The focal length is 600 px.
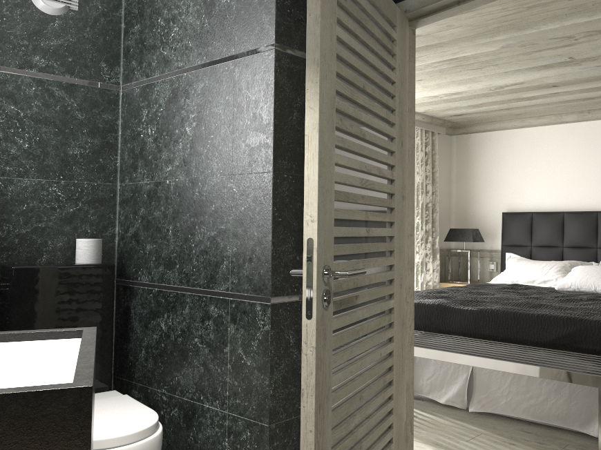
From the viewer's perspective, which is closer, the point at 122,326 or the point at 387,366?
the point at 387,366

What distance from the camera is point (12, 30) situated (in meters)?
3.33

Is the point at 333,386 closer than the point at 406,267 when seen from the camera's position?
Yes

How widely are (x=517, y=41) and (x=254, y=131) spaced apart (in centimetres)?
253

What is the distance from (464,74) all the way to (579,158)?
2.46 metres

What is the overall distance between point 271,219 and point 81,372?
1.37 metres

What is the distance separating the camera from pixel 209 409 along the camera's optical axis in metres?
2.98

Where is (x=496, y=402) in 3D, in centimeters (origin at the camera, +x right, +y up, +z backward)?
(145, -132, -439)

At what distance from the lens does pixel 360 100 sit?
2.36 metres

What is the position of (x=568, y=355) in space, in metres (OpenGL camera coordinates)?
(1.77, -0.87, -3.85)

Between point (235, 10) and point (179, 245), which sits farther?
point (179, 245)

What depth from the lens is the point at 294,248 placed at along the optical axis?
109 inches

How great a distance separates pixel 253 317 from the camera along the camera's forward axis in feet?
9.05

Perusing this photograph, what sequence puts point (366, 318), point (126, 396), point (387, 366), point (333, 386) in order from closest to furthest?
point (333, 386)
point (366, 318)
point (387, 366)
point (126, 396)

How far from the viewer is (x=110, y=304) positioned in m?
3.39

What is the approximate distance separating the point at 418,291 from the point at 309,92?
158 inches

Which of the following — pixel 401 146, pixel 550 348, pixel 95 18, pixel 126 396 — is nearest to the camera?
pixel 401 146

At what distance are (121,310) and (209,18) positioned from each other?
1699mm

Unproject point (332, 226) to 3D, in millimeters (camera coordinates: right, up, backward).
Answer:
(114, -6, -2118)

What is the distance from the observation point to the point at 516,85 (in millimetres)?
5586

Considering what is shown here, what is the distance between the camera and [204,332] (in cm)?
302

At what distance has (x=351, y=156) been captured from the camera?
7.64 feet

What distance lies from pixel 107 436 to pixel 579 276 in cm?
485
